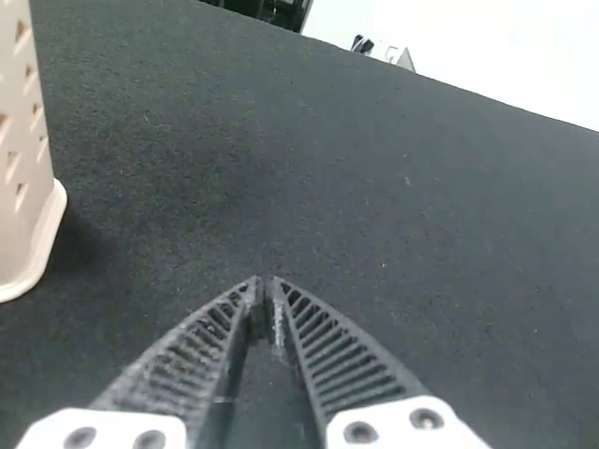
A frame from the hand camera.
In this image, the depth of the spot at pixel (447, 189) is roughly 33 centimetres.
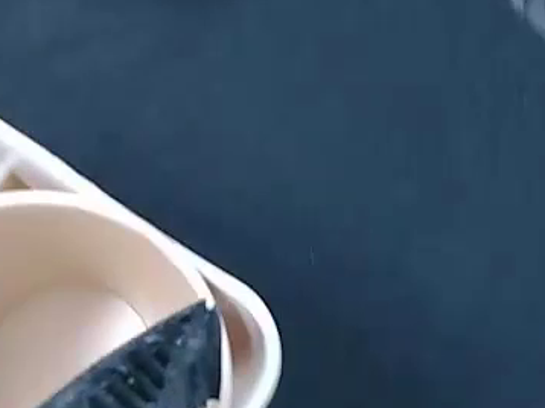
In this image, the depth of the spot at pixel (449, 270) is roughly 36 centimetres.
